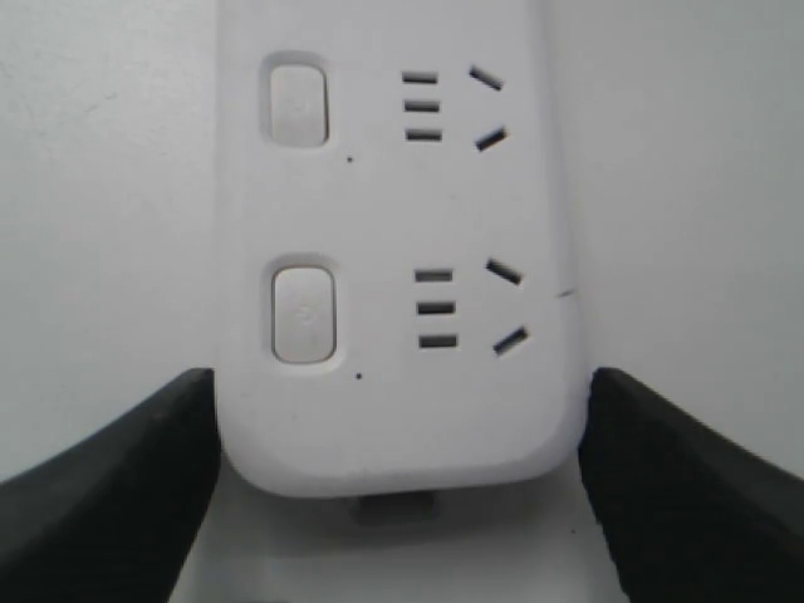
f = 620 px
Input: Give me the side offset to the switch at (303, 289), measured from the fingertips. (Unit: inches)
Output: 0.8 in to the left
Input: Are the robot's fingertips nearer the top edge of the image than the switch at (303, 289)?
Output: no
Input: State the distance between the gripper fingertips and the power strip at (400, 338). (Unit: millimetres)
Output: 21 mm
